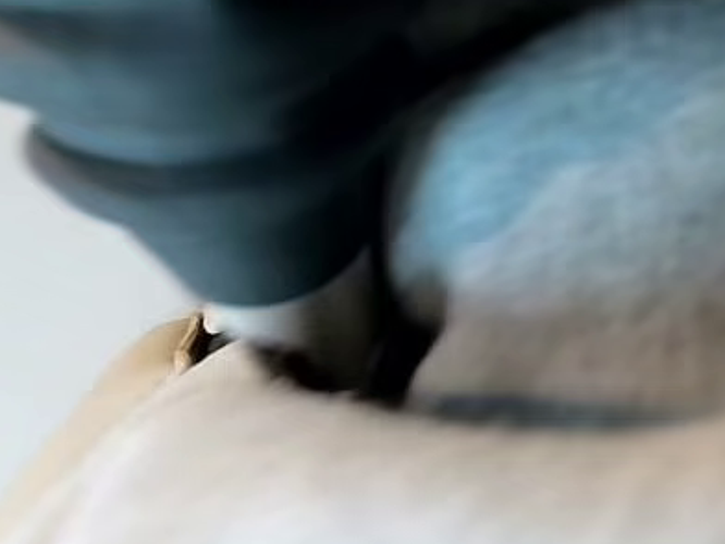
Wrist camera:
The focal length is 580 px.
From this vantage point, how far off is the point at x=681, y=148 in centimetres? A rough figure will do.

6 centimeters

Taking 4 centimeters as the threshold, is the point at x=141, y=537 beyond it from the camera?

Yes

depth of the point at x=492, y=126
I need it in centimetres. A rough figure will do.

7 centimeters

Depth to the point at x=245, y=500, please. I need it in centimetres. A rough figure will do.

6 centimeters

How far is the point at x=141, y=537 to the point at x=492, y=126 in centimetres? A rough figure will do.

6 centimeters

